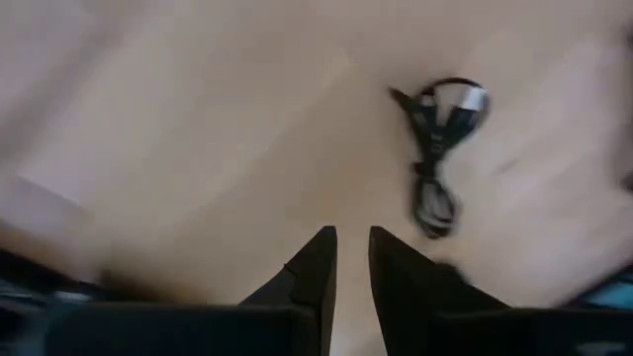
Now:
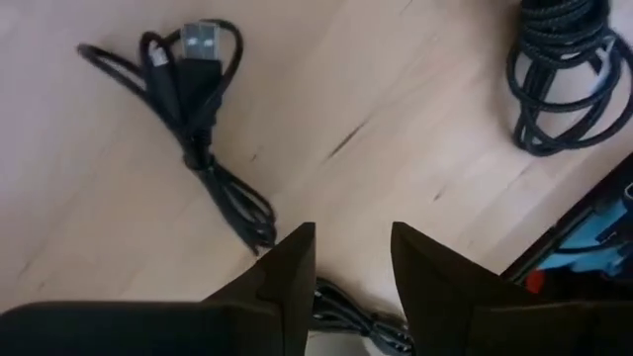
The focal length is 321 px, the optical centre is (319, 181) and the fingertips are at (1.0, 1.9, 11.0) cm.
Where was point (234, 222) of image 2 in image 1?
[411, 217]
